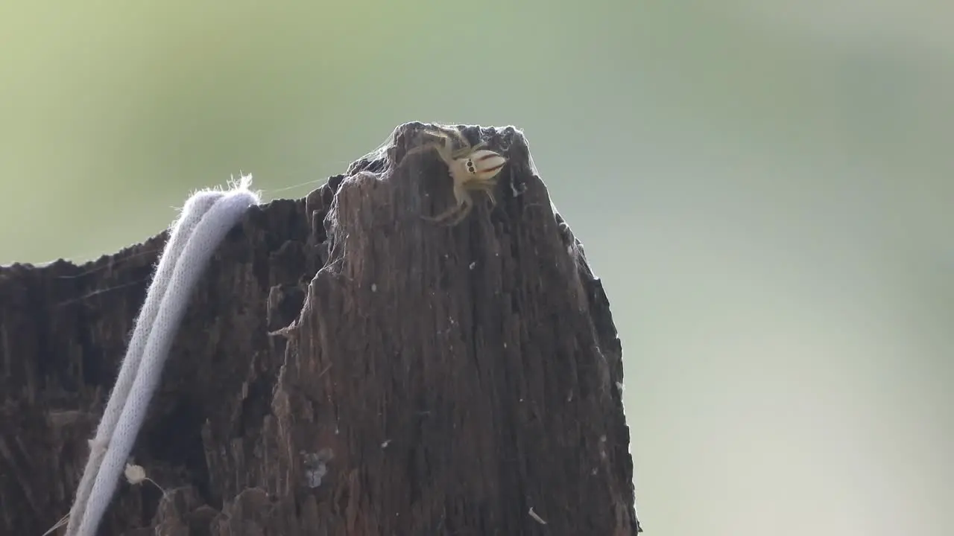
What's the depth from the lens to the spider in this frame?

about 0.128 m

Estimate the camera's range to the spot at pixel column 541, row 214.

about 0.131 m

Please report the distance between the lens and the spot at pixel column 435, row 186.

about 0.129 m

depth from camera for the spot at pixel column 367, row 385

about 0.125 m

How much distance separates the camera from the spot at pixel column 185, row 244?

about 0.136 m

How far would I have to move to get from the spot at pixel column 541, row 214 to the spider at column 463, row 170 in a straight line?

about 0.013 m

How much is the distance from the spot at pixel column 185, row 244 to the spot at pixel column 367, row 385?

about 0.034 m

